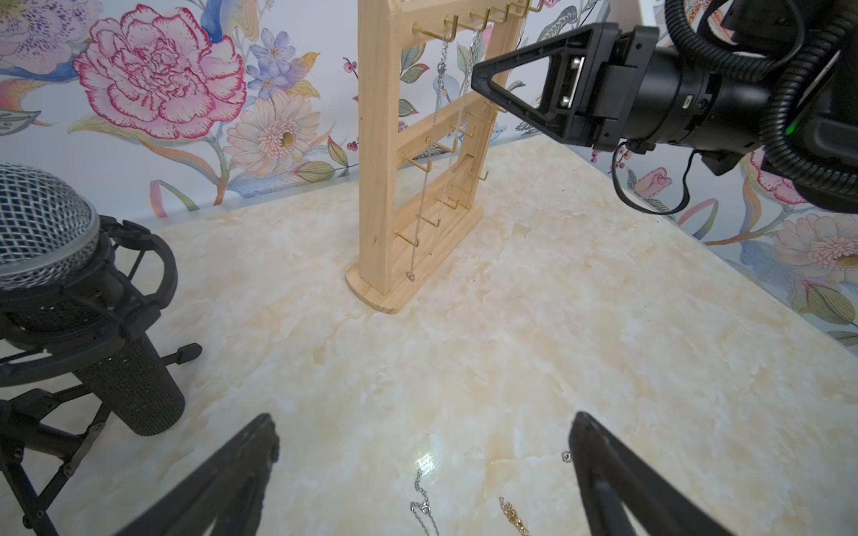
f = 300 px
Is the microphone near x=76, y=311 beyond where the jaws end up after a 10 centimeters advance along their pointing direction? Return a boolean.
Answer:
False
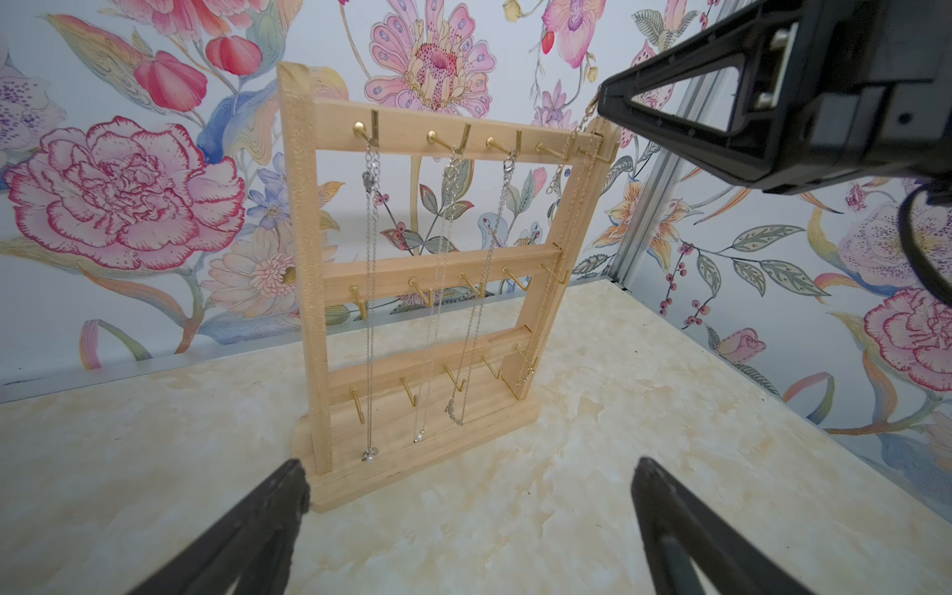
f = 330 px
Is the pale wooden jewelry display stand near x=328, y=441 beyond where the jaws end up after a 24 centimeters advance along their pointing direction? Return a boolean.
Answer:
False
